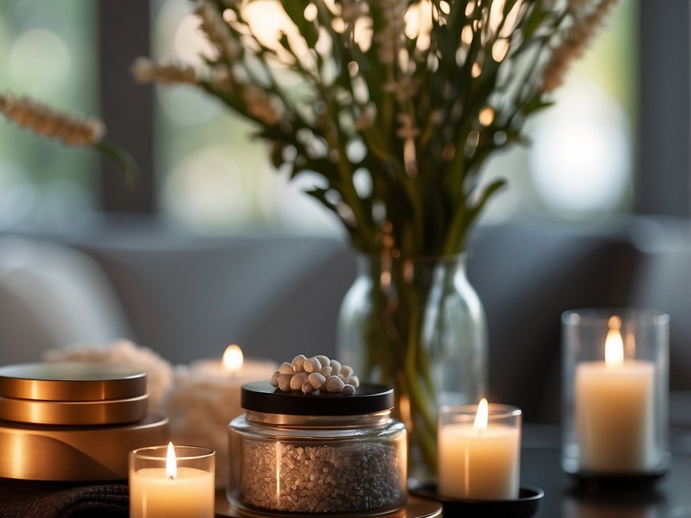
**Question:** how much further back is the clear glass votive holder at x=616, y=392 compared to the stacked round container at x=65, y=422
Give it in cm. Digits only.
**Answer:** 23

**Question:** How much distance separates the camera from the copper round tin at x=60, y=447? Give it in cm. Digits only.
**Answer:** 116

**Question:** What's the distance to the point at x=481, y=443 from the camera position? Give it in cm. Digits only.
**Answer:** 123

**Question:** The point at x=104, y=459 — depth? Give it in cm. Digits only.
**Answer:** 117

